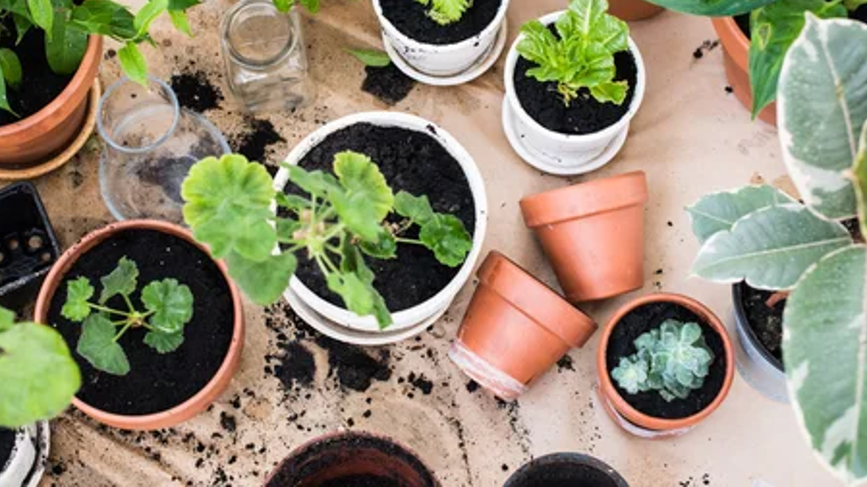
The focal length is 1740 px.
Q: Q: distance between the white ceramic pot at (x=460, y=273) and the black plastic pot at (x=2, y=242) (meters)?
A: It comes to 0.36 meters.
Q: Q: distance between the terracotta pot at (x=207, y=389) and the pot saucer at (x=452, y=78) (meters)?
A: It comes to 0.32 meters.
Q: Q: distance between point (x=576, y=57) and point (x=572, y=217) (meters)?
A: It comes to 0.12 meters.
